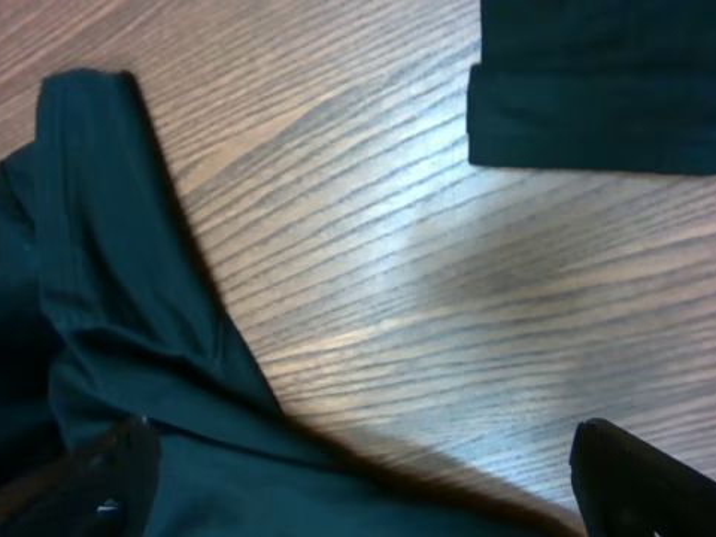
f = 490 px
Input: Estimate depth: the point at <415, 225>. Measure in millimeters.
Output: 248mm
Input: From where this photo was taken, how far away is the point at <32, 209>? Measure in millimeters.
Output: 290mm
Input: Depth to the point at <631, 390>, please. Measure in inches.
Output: 9.2in
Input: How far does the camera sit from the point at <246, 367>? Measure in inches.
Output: 11.3in
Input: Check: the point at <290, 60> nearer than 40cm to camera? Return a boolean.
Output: true
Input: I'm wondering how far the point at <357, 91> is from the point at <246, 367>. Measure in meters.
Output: 0.167m
